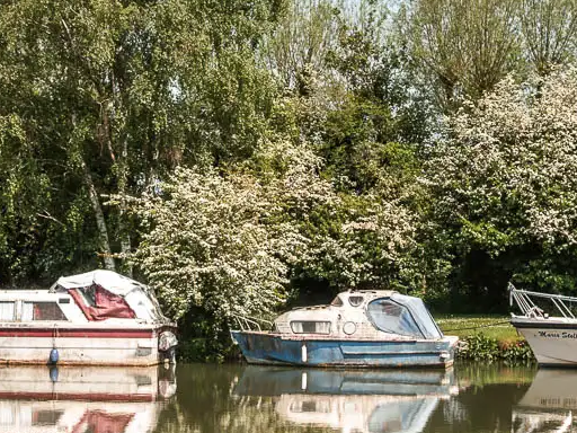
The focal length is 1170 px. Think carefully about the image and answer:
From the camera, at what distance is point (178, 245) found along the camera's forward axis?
34850 millimetres

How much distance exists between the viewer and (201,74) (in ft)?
121

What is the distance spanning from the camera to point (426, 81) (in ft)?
163

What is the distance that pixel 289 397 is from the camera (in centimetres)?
2742

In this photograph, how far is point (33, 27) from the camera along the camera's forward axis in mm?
35900

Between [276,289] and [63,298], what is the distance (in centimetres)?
663

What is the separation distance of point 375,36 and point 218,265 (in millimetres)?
20001

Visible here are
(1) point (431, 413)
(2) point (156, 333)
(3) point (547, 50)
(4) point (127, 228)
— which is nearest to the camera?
(1) point (431, 413)

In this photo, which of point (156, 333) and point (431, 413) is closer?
point (431, 413)

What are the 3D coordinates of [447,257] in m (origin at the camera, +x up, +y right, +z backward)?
(-1.40, 5.44, -39.67)

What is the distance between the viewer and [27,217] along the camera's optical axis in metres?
38.8

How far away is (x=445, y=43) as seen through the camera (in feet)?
157

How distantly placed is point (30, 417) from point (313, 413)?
581cm

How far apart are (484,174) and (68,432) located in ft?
68.9

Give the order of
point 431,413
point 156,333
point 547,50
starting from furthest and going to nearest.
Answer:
point 547,50
point 156,333
point 431,413

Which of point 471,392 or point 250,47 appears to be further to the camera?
point 250,47

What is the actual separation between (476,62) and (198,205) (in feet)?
57.0

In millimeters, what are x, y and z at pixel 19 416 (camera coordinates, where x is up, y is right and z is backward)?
(-4039, -5426, -23928)

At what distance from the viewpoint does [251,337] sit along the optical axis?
111 ft

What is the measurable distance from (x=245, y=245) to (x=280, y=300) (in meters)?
2.43

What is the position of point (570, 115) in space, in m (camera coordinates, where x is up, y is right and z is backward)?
(3.45, 9.65, -39.44)

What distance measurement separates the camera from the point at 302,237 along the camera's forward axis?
38.8 metres

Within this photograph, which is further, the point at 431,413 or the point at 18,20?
the point at 18,20
